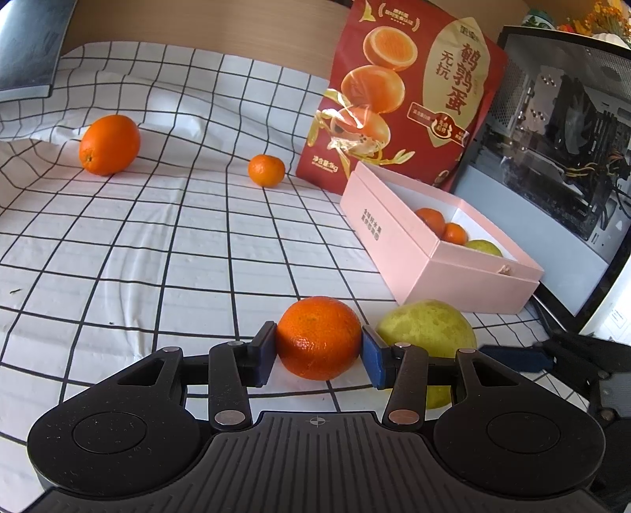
> Let me know how far beyond the spot at [437, 375] the spot at [409, 150] sits along the viewing direction. Use cm.
30.1 centimeters.
> Let me know how far beyond the spot at [561, 326] the spot at [293, 88] sits along the viewing direction. Use cm.
13.6 centimeters.
> Let me know how far beyond the spot at [377, 468] the spot at [418, 238] sits along the viewing direction. Use cm.
18.5 centimeters.
> Is the spot at [132, 429] nearer than 3 centimeters to the camera or not?
No.
> Checking: how far is the spot at [293, 88] from the spot at [132, 429]? Use cm.
47.0 centimeters.
> Give me the direct distance from the spot at [377, 468] to the spot at [418, 238]. Use cm.
20.6 centimeters.
